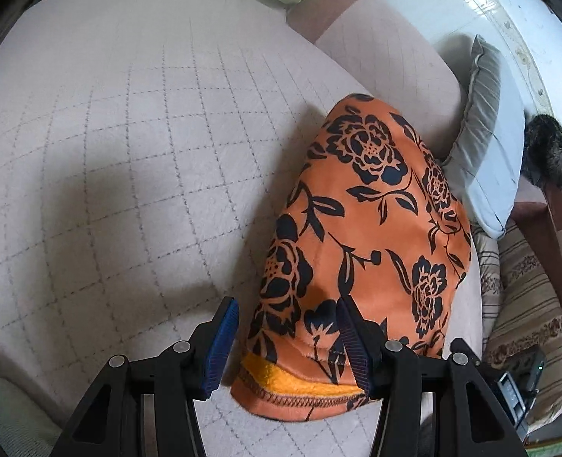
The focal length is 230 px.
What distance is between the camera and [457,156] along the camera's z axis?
1.656 ft

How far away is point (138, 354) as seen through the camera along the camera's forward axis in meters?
0.09

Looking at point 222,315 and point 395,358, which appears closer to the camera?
point 395,358

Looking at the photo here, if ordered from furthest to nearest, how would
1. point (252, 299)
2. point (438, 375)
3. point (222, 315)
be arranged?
1. point (252, 299)
2. point (222, 315)
3. point (438, 375)

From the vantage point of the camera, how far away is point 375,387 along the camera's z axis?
5.9cm

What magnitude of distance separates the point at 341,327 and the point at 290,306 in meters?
0.03

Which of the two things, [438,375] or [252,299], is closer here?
[438,375]

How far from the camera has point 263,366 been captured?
4.00 inches

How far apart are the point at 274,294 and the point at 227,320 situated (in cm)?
3.3

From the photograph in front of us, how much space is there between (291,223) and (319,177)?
4.2 centimetres

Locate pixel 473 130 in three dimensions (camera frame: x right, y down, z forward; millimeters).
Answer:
(542, -284, 452)

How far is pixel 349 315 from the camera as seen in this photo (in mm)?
97

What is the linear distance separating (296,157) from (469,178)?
0.58 meters

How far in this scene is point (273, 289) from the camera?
122mm

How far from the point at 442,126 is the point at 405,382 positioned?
758 mm

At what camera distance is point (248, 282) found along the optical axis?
0.15 meters

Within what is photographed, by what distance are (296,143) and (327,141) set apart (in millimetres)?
50

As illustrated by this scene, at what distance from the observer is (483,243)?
24.27 inches

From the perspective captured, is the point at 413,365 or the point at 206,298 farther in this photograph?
the point at 206,298

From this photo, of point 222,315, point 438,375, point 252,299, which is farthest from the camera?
point 252,299

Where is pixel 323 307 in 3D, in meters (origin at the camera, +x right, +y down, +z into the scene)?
(0.024, 0.043, 0.124)

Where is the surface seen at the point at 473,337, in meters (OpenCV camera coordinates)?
(0.476, 0.268, 0.388)

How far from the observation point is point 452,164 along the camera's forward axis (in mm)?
521
